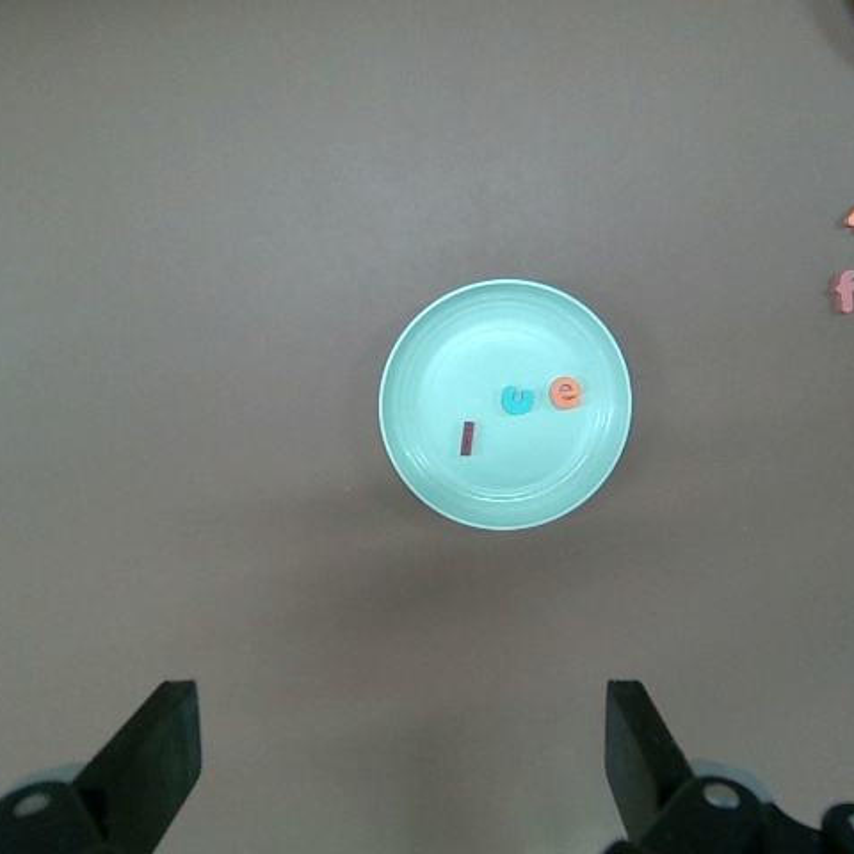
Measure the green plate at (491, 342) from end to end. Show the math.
True size ≈ 19.6 cm
Endpoints: (392, 461), (618, 348)
Size in pixels = √((618 - 392)² + (461 - 348)²) = 253 px
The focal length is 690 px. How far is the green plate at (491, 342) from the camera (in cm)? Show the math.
Depth = focal length · true size / size in pixels = 690 · 19.6 / 253 = 53.5 cm
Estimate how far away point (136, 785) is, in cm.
12.0
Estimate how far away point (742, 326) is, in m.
0.55
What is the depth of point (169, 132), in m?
0.53
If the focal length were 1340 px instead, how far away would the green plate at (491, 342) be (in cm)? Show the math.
Depth = focal length · true size / size in pixels = 1340 · 19.6 / 253 = 103.8 cm
